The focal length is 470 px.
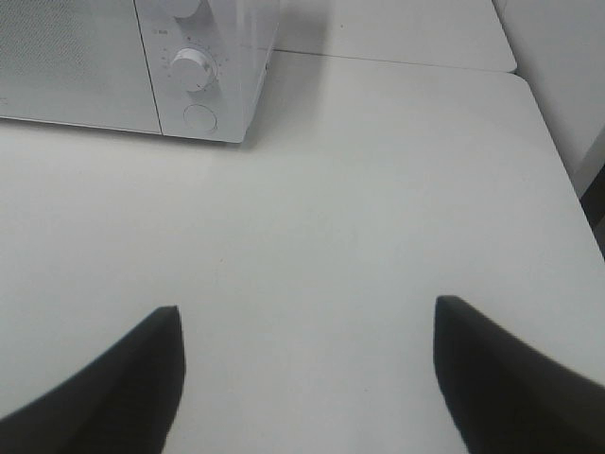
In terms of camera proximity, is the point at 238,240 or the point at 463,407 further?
the point at 238,240

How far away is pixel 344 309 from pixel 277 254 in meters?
0.084

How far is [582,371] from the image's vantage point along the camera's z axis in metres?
0.386

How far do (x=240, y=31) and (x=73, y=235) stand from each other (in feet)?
0.820

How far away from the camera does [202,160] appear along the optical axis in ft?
1.767

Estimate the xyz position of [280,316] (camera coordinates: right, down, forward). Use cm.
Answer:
(-1.9, 9.2, 40.5)

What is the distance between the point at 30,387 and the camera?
0.355 m

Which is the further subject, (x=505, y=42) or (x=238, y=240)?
(x=505, y=42)

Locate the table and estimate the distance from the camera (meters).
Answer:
[378, 189], 0.520 meters

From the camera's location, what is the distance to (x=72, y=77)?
1.620 ft

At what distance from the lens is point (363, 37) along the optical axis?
0.759 m

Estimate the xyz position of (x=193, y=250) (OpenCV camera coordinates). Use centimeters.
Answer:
(-10.4, 3.9, 44.9)

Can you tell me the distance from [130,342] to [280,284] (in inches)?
13.16

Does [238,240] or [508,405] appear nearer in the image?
[508,405]

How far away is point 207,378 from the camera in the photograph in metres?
0.366

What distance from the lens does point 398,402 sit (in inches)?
14.20

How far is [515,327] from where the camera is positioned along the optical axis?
41.1 cm

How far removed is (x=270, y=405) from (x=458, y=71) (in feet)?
1.818
